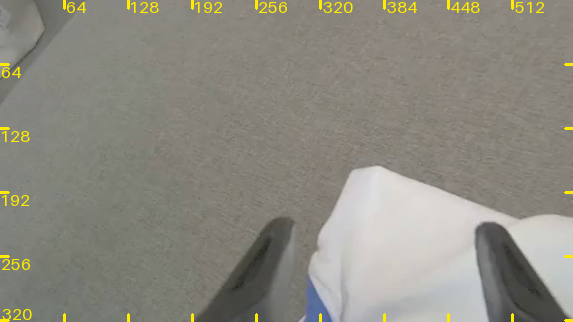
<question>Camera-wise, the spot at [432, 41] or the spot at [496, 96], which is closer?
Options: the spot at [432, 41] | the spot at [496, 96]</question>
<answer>the spot at [496, 96]</answer>
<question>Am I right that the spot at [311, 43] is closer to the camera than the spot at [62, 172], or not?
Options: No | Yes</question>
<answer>Yes</answer>
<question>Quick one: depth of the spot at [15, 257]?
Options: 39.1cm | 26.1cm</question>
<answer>39.1cm</answer>
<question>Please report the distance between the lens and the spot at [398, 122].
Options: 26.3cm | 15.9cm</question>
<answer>26.3cm</answer>
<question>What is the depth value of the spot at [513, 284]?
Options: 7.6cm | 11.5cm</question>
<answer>7.6cm</answer>
